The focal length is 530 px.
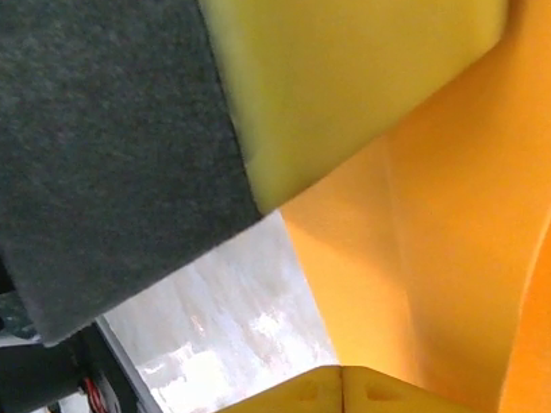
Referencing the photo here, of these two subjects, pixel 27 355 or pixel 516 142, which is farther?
pixel 27 355

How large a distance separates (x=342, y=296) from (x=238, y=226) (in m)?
0.065

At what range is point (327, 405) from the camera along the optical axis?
2.96 inches

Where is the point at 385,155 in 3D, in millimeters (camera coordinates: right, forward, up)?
(19, 91, 9)

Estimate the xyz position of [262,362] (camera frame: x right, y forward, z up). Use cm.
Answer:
(-0.3, 16.4, -4.7)

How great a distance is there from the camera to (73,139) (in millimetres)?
52

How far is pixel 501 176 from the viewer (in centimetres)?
7.2

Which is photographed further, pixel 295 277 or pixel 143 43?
pixel 295 277

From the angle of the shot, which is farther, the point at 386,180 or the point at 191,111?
the point at 386,180

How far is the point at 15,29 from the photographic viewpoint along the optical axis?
0.159 ft

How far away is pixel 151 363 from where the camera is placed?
283mm

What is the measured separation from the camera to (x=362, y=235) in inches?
4.07

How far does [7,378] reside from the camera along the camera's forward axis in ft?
1.250

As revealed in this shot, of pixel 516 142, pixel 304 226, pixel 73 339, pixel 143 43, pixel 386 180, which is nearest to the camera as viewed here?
pixel 143 43

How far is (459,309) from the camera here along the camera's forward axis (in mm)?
82

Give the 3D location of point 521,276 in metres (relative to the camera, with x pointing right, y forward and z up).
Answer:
(0.036, 0.073, -0.010)

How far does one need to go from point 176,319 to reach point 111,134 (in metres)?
0.184

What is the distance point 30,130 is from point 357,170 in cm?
6.1

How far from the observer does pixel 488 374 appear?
0.081 m

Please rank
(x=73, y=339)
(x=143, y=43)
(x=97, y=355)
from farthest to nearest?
(x=73, y=339) > (x=97, y=355) > (x=143, y=43)

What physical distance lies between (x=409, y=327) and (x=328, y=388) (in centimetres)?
2.1

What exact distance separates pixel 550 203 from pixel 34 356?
1.301ft

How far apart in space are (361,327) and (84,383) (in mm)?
351
